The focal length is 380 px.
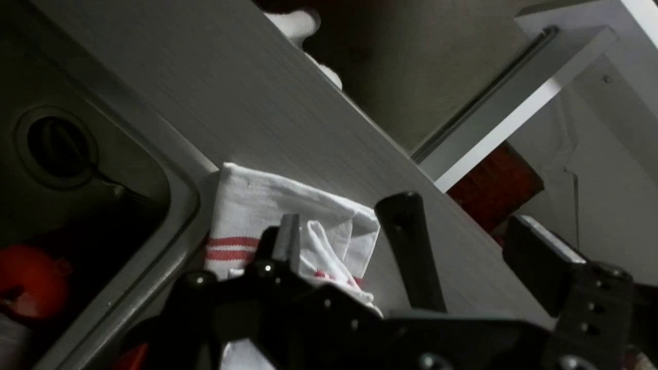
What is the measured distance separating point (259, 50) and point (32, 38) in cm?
18.1

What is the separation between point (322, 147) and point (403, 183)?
76mm

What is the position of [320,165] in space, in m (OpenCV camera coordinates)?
(-0.008, -0.017, 0.318)

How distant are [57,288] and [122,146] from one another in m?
0.19

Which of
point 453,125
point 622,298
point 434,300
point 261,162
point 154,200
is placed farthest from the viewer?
point 154,200

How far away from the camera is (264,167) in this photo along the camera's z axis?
32.1 centimetres

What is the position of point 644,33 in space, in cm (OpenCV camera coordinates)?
(26.2, -12.7, 31.4)

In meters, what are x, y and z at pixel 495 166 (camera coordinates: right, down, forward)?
(0.214, -0.025, 0.485)

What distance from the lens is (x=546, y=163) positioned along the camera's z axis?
48.4 centimetres

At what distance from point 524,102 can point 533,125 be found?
0.13 metres

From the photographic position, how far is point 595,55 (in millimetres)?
347

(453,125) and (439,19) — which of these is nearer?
(453,125)

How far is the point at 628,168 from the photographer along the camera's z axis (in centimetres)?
46.9

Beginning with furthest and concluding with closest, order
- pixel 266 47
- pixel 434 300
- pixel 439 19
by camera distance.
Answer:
pixel 439 19, pixel 266 47, pixel 434 300

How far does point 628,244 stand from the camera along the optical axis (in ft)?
1.65

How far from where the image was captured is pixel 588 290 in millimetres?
101

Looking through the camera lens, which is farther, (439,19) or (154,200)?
(439,19)

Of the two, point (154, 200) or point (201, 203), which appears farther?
point (154, 200)

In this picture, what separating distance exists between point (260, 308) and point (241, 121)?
224 mm

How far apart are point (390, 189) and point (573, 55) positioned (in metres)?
0.22

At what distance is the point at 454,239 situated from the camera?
335 mm

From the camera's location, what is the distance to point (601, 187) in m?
0.48

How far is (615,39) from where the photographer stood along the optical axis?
0.34 m
